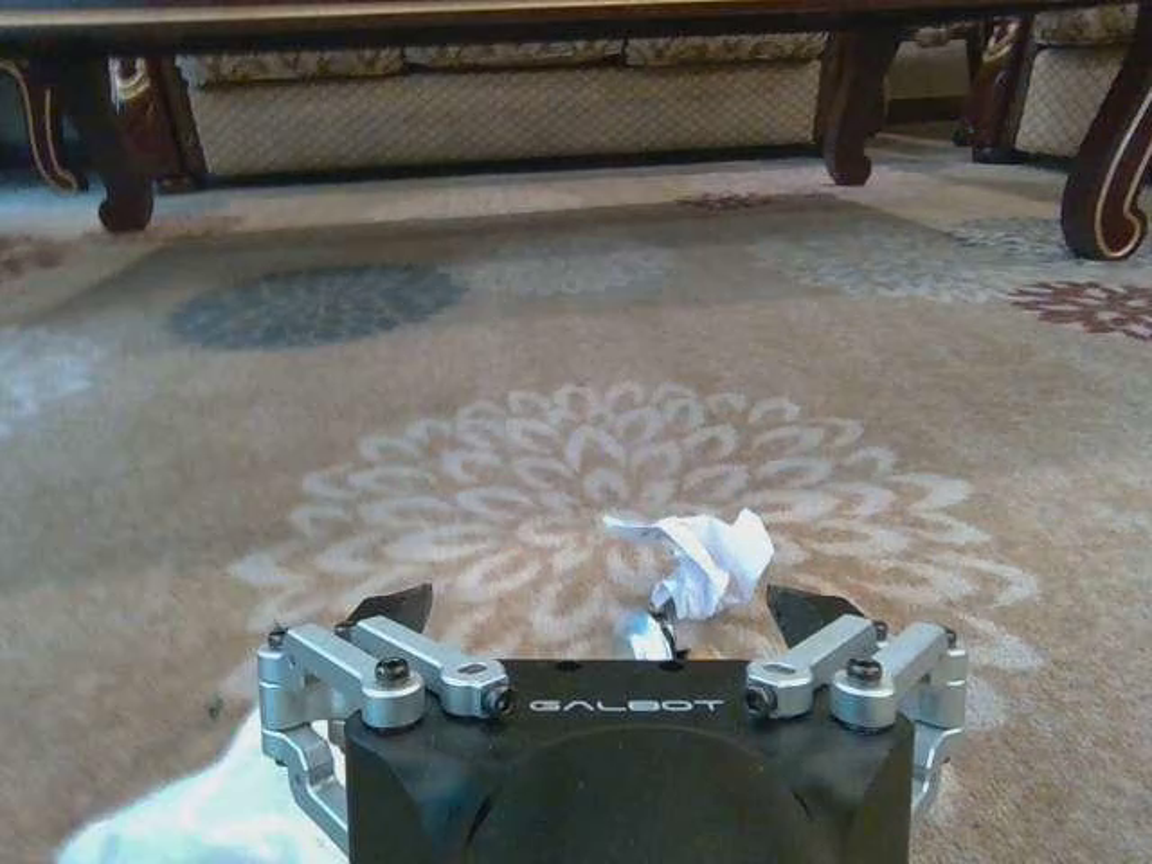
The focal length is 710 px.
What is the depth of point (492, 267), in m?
1.020
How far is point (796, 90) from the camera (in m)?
1.888
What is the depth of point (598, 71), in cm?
180.3
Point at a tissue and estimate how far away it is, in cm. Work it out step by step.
Position in the image: (699, 558)
Endpoints: (687, 516), (692, 619)
Span in the image = √((692 - 687)² + (619 - 516)²) = 103 px
Actual span ≈ 5.1 cm
Distance from the camera = focal length × actual span / span in the image = 710 × 5.1 / 103 = 35.2 cm
